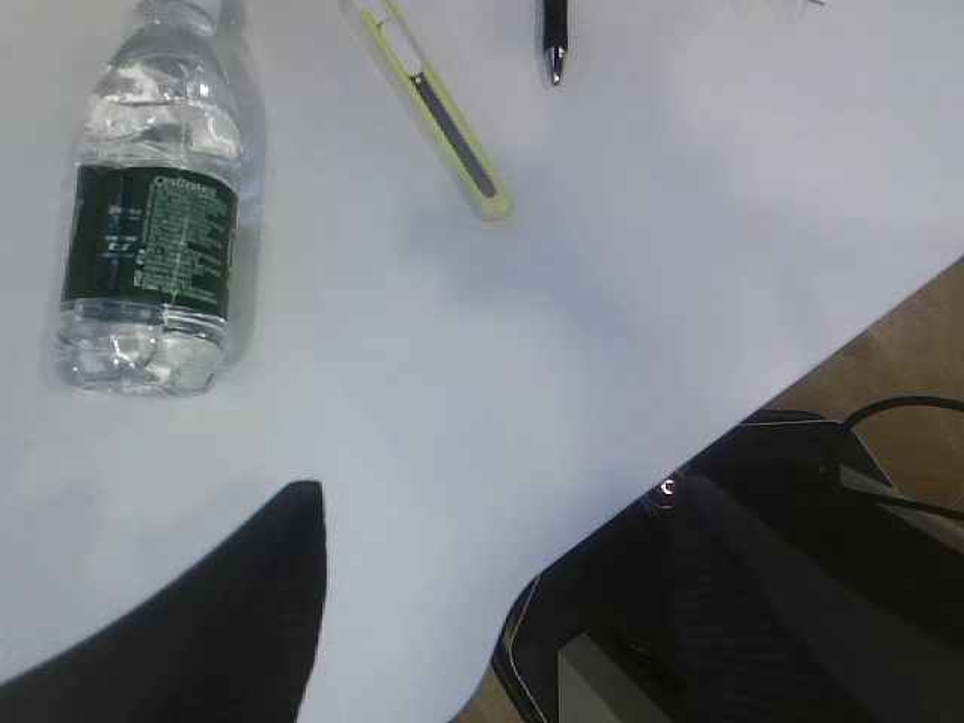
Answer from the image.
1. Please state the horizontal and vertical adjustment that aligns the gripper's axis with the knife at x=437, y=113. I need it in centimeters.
2.5 centimeters to the left / 4.6 centimeters up
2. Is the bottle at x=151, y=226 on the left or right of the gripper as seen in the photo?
left
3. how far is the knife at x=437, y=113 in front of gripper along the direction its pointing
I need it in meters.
approx. 0.255 meters
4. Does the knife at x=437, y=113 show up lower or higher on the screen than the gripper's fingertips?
higher
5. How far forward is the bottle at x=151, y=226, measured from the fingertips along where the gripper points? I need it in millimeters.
approx. 168 millimeters
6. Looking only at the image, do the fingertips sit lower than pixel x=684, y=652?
no
